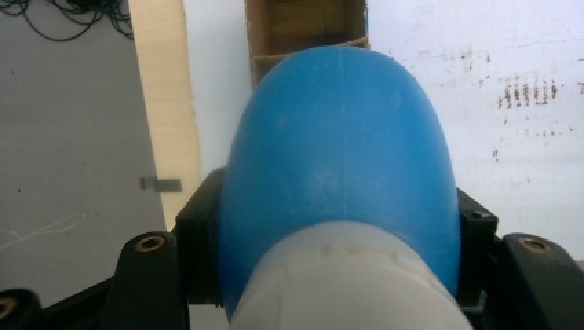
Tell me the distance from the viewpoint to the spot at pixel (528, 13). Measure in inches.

From the viewpoint of this photo, the spot at pixel (528, 13) is 14.7in away.

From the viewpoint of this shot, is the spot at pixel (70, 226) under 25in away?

no

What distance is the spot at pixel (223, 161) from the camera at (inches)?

The spot at pixel (223, 161) sits 17.7in from the camera.

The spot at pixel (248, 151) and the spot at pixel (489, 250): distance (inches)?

The estimated distance from the spot at pixel (489, 250) to the spot at pixel (248, 151) is 2.7in.

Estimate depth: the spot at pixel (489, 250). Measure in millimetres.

Seen from the camera, the spot at pixel (489, 250) lies at a depth of 77mm.

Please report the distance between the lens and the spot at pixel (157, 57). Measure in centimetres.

Measured from the camera, the spot at pixel (157, 57) is 44.4cm away.

